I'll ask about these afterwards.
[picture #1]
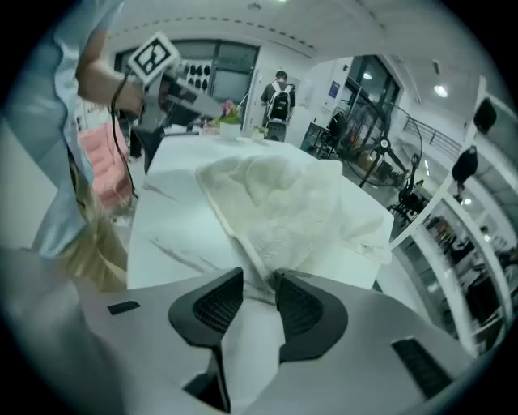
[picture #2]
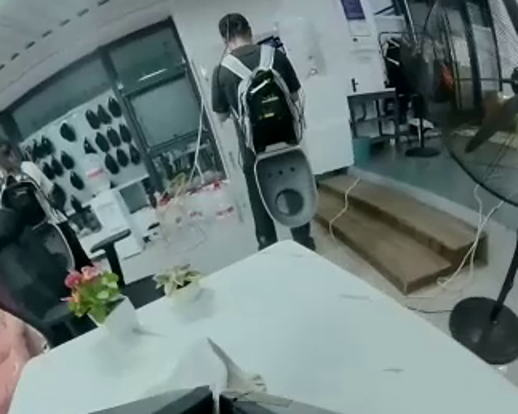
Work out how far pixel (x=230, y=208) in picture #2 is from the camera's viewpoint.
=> 2.70 metres
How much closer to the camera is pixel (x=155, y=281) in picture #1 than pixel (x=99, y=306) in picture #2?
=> 0.23 metres
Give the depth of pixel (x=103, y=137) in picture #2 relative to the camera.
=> 2.82 metres
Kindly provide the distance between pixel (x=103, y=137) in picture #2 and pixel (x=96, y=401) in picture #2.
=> 3.37 metres
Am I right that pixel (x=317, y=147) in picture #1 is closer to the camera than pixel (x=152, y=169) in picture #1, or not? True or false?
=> false
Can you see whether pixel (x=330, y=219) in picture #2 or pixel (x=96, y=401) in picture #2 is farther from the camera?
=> pixel (x=330, y=219) in picture #2
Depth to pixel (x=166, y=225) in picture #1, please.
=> 0.14 metres
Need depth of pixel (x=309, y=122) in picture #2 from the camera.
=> 2.63 metres
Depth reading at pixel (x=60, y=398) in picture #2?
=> 0.23 metres
